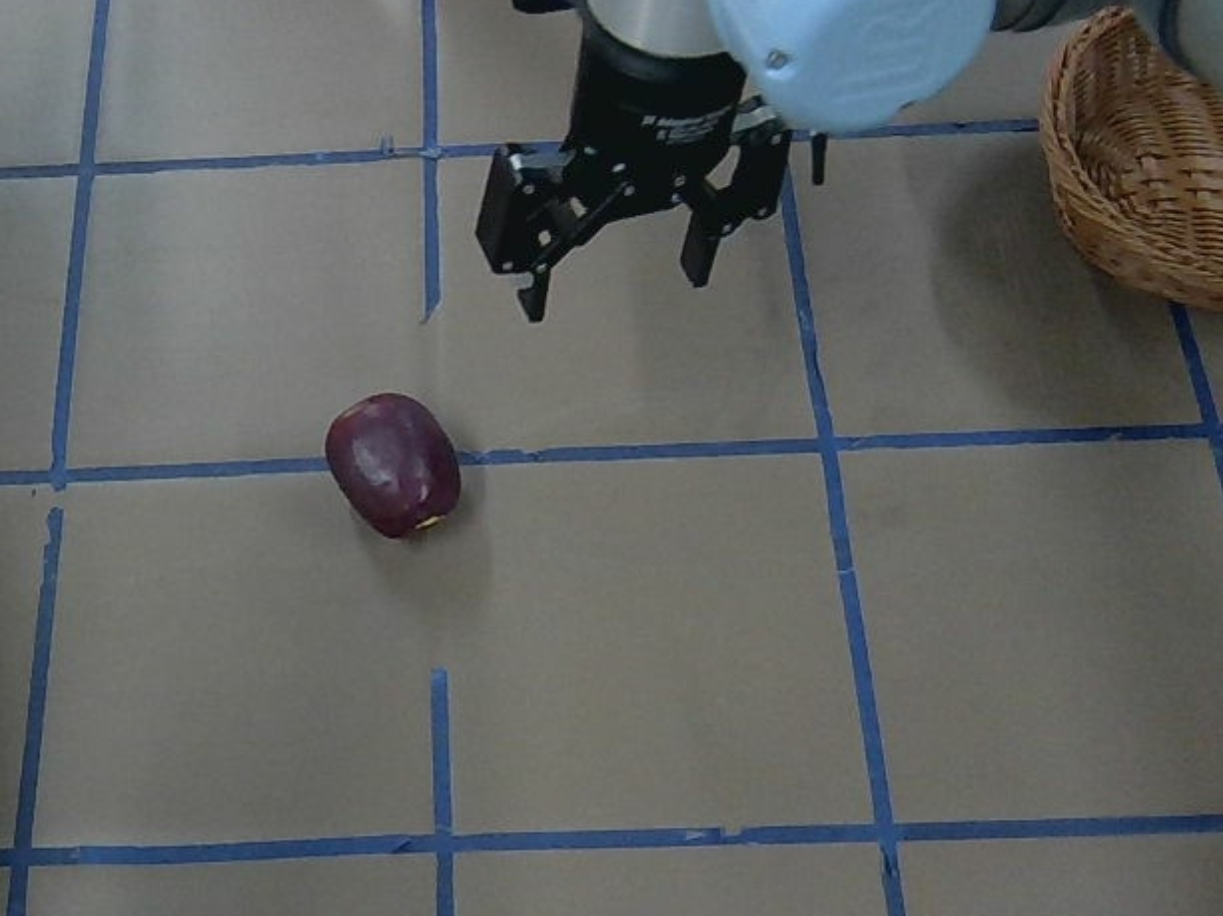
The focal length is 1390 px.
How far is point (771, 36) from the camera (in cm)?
42.2
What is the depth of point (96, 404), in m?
0.913
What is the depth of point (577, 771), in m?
0.798
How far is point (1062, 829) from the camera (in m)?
0.770
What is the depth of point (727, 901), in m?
0.767
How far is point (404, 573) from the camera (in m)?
0.856
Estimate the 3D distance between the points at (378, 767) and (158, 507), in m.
0.217
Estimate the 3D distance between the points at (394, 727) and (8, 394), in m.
0.343
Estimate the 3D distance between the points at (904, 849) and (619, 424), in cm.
30.2
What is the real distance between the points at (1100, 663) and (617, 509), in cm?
29.1
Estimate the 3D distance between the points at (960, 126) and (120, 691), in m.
0.677
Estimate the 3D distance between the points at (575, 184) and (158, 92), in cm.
47.7
